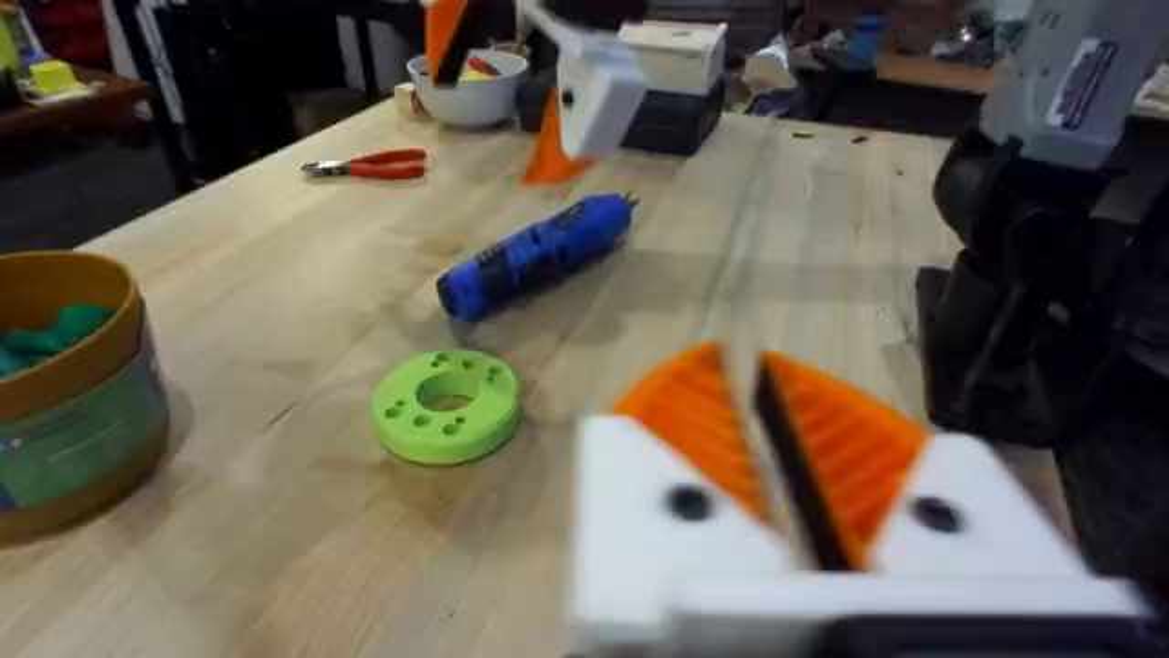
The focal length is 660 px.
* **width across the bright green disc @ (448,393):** 8.6 cm.
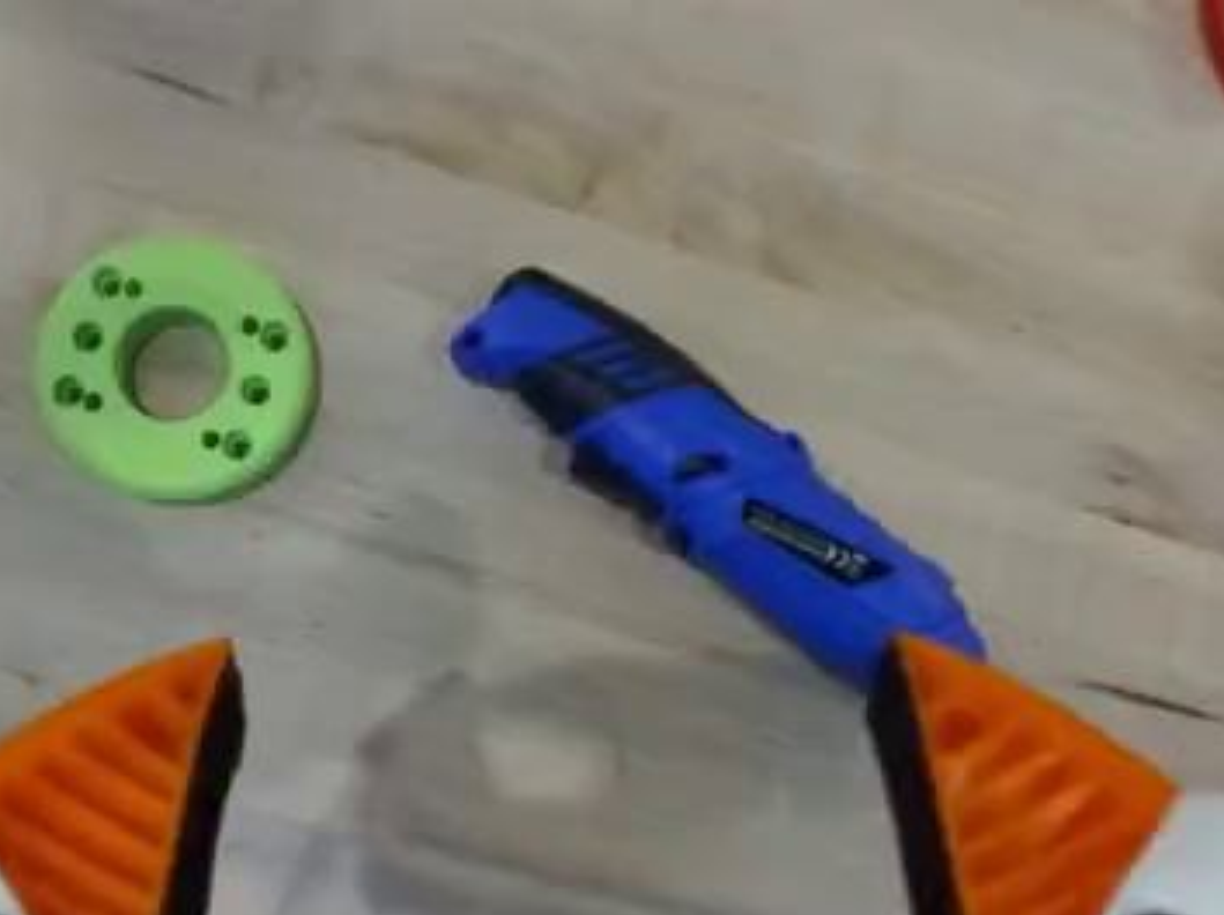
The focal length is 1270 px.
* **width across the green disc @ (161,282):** 9.1 cm.
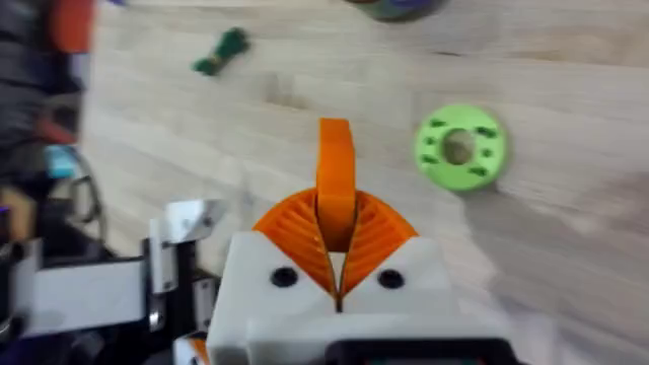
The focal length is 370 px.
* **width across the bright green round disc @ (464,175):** 9.0 cm.
